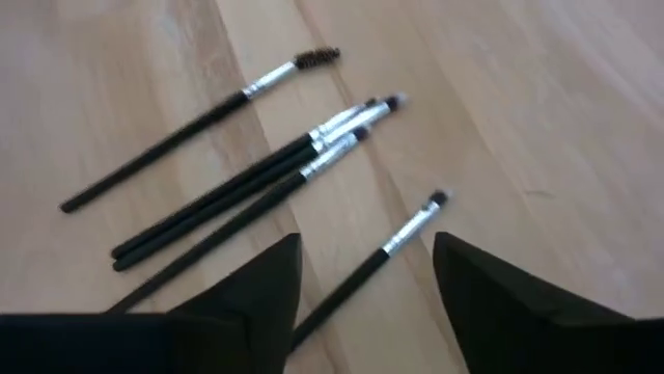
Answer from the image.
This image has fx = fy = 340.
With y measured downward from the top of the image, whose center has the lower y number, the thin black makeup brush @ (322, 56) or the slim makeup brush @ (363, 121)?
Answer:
the thin black makeup brush
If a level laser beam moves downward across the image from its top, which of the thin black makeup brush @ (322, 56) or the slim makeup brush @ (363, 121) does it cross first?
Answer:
the thin black makeup brush
